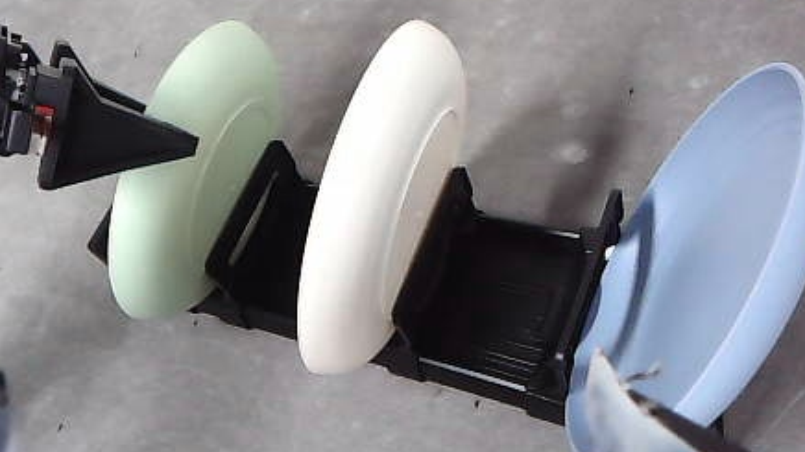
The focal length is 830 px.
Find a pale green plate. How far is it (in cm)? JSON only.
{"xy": [216, 91], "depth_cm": 47.6}
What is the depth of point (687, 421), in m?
0.112
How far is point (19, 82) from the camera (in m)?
0.385
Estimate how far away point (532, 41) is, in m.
0.616
